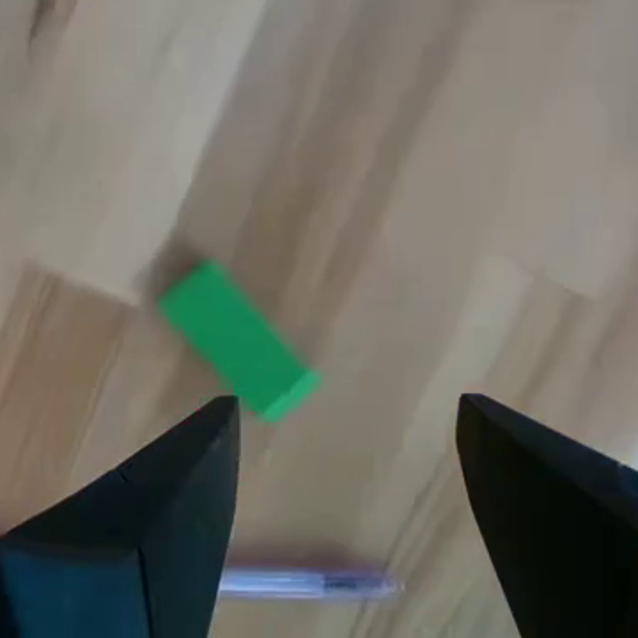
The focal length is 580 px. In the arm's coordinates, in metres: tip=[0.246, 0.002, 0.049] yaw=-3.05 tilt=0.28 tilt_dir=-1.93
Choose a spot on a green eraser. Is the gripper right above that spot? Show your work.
Green eraser: at (238, 341)
Going straight down, the gripper lands at: (312, 360)
Gap right in the picture ≈ -0.021 m
Gap up in the picture ≈ 0.007 m
Picture right, in the arm's axes = (cos(yaw), sin(yaw)) = (cos(-3.05), sin(-3.05)) = (-0.996, -0.091)
Picture up, in the arm's axes = (-sin(yaw), cos(yaw)) = (0.091, -0.996)
Move = gap right × picture right + gap up × picture up = -0.021 × (-0.996, -0.091) + 0.007 × (0.091, -0.996) = (0.022, -0.005) m
New position = tip + move = (0.246, 0.002) + (0.022, -0.005) = (0.268, -0.003) m
Length of the move = √(0.022² + (-0.005)²) = 0.023 m
Lined up (within 0.02 m)? 0.023 ≥ 0.02, so no
